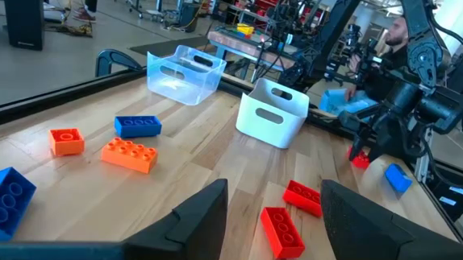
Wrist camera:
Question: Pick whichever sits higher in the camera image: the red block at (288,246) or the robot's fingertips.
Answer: The robot's fingertips are higher in the camera image.

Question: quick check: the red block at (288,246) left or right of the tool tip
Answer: In the photo, the red block at (288,246) is found to the right of the gripper.

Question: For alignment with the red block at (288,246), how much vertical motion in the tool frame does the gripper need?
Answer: Viewed through the wrist-mounted camera, the red block at (288,246) is displaced vertically from the gripper's boresight by 153 mm down.

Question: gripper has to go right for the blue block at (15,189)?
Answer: No.

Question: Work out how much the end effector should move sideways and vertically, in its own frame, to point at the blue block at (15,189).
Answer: The alignment correction needed for the blue block at (15,189) in the tool frame is 238 mm left and 66 mm down.

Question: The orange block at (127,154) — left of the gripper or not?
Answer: Yes.

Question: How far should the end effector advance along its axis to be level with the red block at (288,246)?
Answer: Measured along the approach axis, the fingertips are short of the red block at (288,246) by 145 mm.

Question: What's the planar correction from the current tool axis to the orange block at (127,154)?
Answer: The in-plane displacement from the gripper axis to the orange block at (127,154) amounts to 180 mm left and 70 mm down.

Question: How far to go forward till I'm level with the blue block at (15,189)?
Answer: The along-axis distance from the fingertips to the blue block at (15,189) works out to 119 mm.

